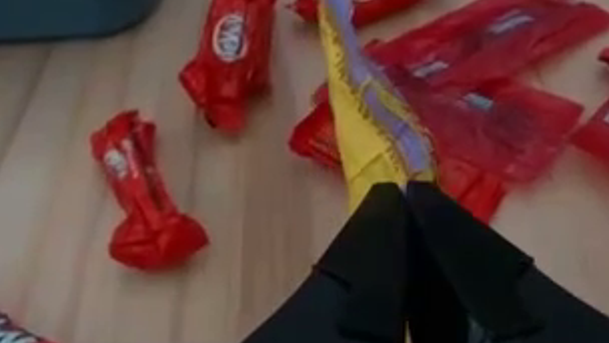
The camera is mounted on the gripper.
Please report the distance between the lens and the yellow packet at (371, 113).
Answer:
Estimated at 0.129 m.
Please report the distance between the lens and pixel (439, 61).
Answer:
Estimated at 0.305 m.
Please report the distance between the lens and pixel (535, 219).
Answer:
Estimated at 0.245 m.
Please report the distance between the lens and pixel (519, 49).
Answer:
Estimated at 0.306 m.
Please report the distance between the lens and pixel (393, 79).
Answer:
Estimated at 0.301 m.
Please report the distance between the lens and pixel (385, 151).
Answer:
Estimated at 0.121 m.
